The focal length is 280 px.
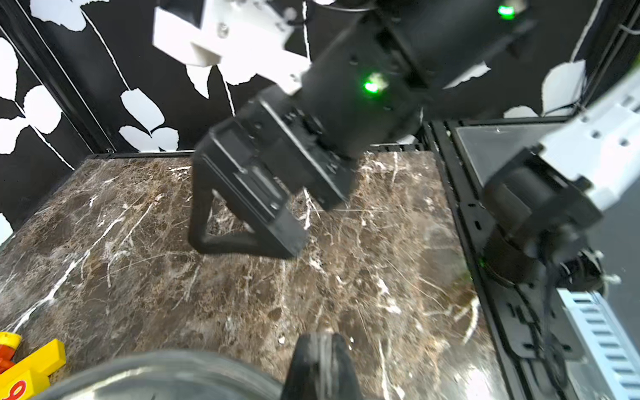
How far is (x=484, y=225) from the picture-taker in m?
0.39

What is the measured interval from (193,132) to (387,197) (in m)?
0.46

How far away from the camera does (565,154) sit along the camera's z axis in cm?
24.0

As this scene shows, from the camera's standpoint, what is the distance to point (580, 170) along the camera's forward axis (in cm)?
23.0

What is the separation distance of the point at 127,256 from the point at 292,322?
26.8 centimetres

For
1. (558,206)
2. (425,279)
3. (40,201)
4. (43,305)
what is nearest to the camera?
(558,206)

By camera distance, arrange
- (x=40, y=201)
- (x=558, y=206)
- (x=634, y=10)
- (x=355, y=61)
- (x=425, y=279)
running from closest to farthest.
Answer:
(x=355, y=61) < (x=558, y=206) < (x=425, y=279) < (x=634, y=10) < (x=40, y=201)

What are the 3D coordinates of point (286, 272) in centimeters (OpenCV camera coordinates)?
(-4.5, 8.9, 38.5)

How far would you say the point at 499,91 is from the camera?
1.730ft

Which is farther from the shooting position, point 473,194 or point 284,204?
point 473,194

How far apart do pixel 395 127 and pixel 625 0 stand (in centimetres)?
56.6

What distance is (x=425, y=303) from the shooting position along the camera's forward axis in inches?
13.42

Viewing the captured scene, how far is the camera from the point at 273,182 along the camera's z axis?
0.451 ft

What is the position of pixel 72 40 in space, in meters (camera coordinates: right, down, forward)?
(-0.457, -0.277, 0.516)

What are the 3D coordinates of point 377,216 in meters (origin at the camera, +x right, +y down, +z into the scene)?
(0.087, 0.023, 0.431)

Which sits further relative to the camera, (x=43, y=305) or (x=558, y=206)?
(x=43, y=305)

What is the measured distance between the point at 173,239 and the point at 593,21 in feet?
2.42

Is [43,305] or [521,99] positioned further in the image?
[521,99]

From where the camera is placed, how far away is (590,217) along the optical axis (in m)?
0.24

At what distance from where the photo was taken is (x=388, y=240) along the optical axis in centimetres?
40.2

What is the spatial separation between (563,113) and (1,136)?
102.4cm

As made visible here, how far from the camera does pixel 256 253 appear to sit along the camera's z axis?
15.4cm

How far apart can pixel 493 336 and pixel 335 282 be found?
18.1cm
